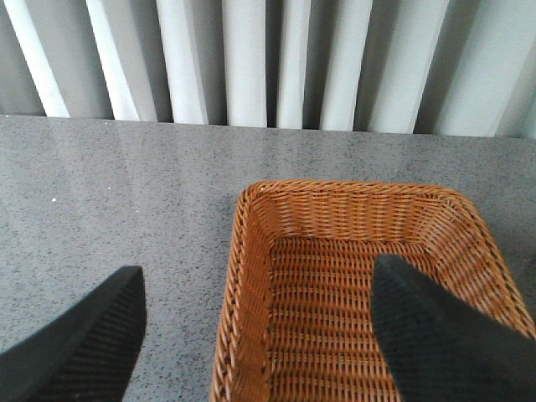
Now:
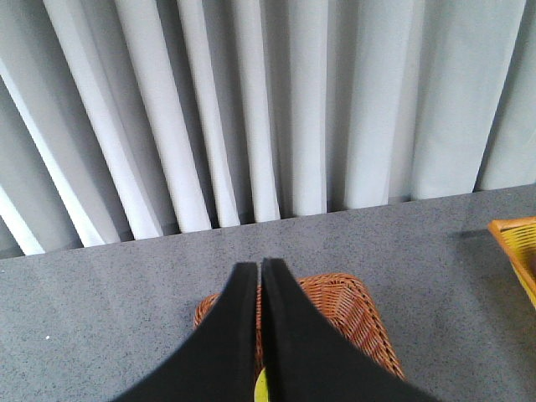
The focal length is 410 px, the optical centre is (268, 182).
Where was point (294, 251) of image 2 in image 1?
[368, 166]
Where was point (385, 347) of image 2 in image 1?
[505, 282]
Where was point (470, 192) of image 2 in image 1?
out of view
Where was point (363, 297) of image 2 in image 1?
[473, 218]
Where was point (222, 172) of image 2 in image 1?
[297, 48]
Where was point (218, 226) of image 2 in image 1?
[274, 126]
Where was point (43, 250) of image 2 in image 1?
[68, 115]
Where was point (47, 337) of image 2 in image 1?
[53, 199]
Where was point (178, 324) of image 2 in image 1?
[213, 215]
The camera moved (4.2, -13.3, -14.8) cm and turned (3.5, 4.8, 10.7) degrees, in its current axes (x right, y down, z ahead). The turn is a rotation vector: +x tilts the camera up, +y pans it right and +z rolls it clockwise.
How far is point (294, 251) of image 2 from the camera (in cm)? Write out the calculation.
Same point in image 1: (368, 166)
Lens distortion: small
With the camera's turn undone = (368, 166) rotated by (-3.5, -4.8, -10.7) degrees = (330, 176)
Shift in y = 176 - 251 = -75 px
Pixels from centre = 176 - 182 = -6 px
Depth = (focal length * move down - pixels from centre * move ahead) / shift = (410 * (-13.3) - (-6) * (-14.8)) / (-75) = (-5453 - 88.8) / (-75) = -5541.8 / (-75) = 73.9 cm
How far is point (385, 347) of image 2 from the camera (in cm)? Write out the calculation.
Same point in image 1: (505, 282)
Lens distortion: small
With the camera's turn undone = (505, 282) rotated by (-3.5, -4.8, -10.7) degrees = (480, 262)
Shift in x = 480 - 385 = 95 px
Pixels from centre = 480 - 268 = 212 px
Depth = (focal length * move right - pixels from centre * move ahead) / shift = (410 * 4.2 - 212 * (-14.8)) / 95 = (1722 - (-3137.6)) / 95 = 4859.6 / 95 = 51.2 cm
